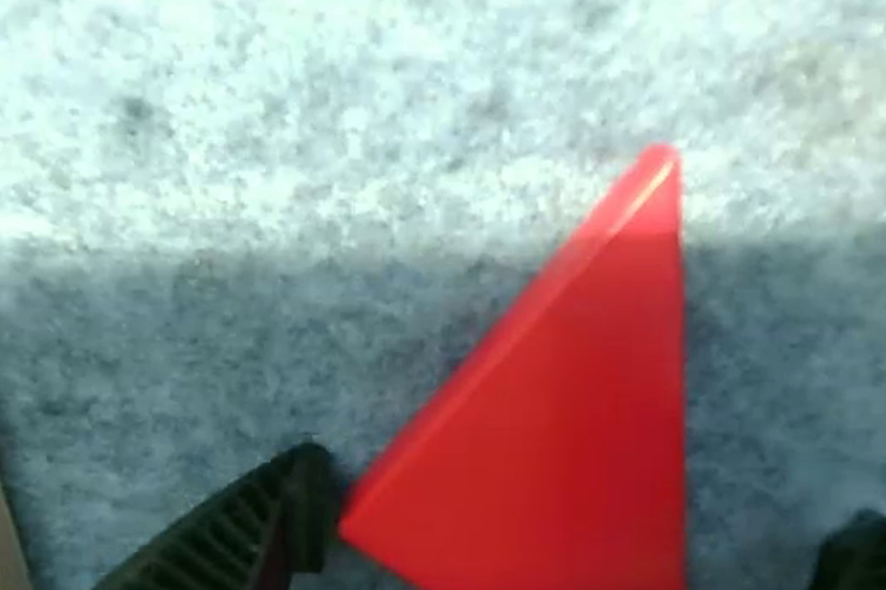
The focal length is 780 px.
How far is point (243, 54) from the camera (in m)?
0.098
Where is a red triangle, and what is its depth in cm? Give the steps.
Location: (523, 501)
Edge pixels: (392, 445), (682, 442)
Size in pixels = √((682 - 392)² + (445 - 442)²) = 290 px
Real size ≈ 3.9 cm
Distance from the camera = focal length · real size / size in pixels = 780 · 3.9 / 290 = 10.5 cm
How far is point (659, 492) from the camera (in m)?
0.106
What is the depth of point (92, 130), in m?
0.102
